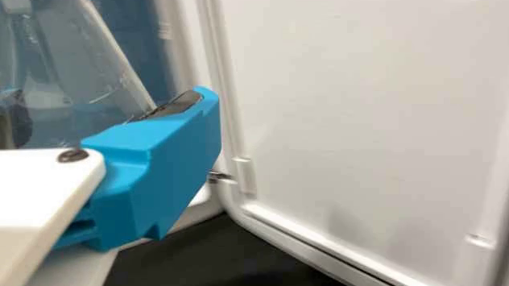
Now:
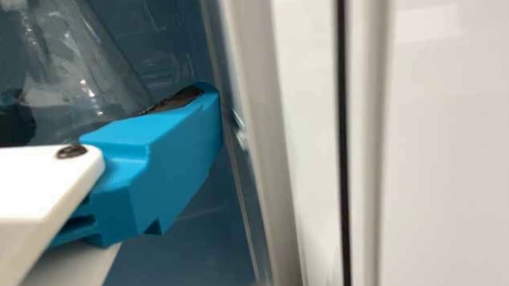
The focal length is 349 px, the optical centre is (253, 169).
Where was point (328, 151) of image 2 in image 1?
[198, 30]
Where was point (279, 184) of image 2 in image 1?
[183, 60]
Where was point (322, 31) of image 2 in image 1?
out of view
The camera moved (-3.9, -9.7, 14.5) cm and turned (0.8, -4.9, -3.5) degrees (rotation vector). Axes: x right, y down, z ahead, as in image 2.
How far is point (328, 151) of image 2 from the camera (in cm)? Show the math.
Match in image 1: (198, 30)
Lens distortion: small
With the camera's turn undone = (198, 30) rotated by (-0.8, 4.9, 3.5) degrees = (237, 35)
Parallax in y = 35 - 151 = -116 px
Pixels from centre = 35 - 169 = -134 px
Depth = (focal length × move down - pixels from centre × move ahead) / parallax = (349 × (-9.7) - (-134) × 14.5) / (-116) = (-3385.3 - (-1943)) / (-116) = -1442.3 / (-116) = 12.4 cm
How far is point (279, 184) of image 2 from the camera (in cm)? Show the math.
Match in image 1: (183, 60)
Lens distortion: small
With the camera's turn undone = (183, 60) rotated by (-0.8, 4.9, 3.5) degrees = (220, 64)
Parallax in y = 64 - 184 = -120 px
Pixels from centre = 64 - 169 = -105 px
Depth = (focal length × move down - pixels from centre × move ahead) / parallax = (349 × (-9.7) - (-105) × 14.5) / (-120) = (-3385.3 - (-1522.5)) / (-120) = -1862.8 / (-120) = 15.5 cm
